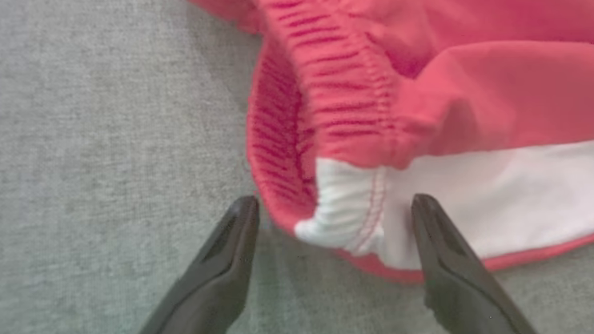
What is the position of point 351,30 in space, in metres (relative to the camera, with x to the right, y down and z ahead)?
(0.012, -0.030, 0.086)

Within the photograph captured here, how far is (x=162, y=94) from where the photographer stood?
4.88 inches

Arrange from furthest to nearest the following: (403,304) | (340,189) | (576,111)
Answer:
(576,111) → (403,304) → (340,189)

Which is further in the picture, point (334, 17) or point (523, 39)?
point (523, 39)

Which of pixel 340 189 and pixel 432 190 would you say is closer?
pixel 340 189

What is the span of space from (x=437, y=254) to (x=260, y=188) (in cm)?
4.5

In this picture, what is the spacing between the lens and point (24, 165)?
0.356ft

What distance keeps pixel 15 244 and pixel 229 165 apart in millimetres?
55

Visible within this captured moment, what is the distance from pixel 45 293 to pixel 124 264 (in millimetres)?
18

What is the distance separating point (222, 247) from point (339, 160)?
3.4 cm

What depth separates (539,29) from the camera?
137mm

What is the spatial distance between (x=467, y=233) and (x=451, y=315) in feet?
0.141

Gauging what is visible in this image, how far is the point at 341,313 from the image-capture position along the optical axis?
104 mm

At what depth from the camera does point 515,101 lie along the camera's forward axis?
125 mm

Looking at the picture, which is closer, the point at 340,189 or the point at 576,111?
the point at 340,189

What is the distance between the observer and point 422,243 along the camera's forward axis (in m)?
0.089

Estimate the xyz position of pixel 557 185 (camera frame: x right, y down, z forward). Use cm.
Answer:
(8.9, 0.6, 12.5)

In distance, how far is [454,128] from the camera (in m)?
0.101

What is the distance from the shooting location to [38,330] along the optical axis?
0.304ft

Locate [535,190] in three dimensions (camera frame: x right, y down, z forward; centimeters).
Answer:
(8.0, 0.8, 12.3)

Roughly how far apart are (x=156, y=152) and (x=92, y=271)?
0.115 feet

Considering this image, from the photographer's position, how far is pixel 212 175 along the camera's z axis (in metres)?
0.115

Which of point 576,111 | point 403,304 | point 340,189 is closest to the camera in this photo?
point 340,189
